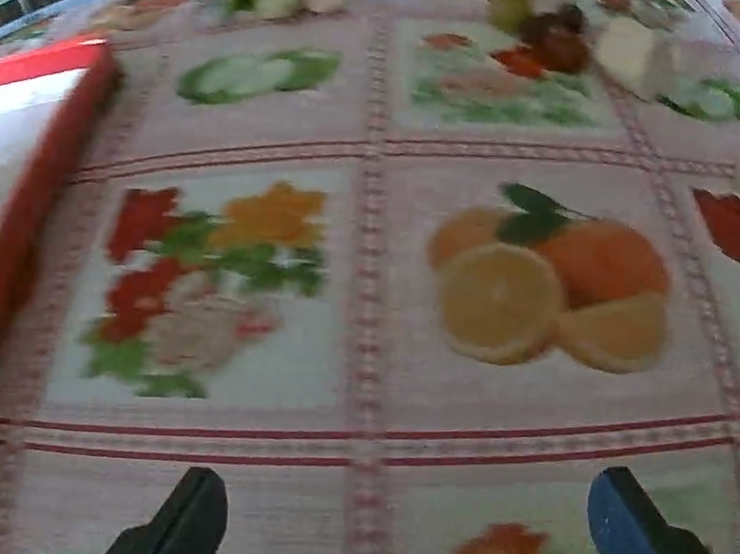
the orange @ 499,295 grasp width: 42 mm
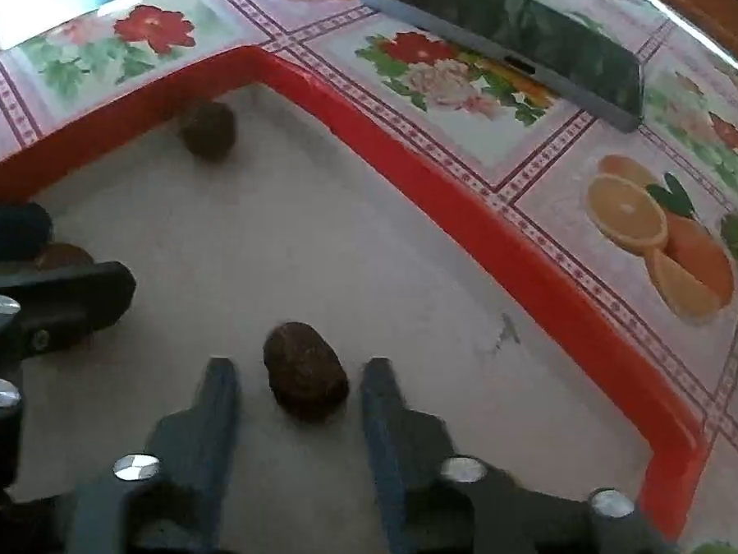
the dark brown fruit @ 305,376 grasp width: 18 mm
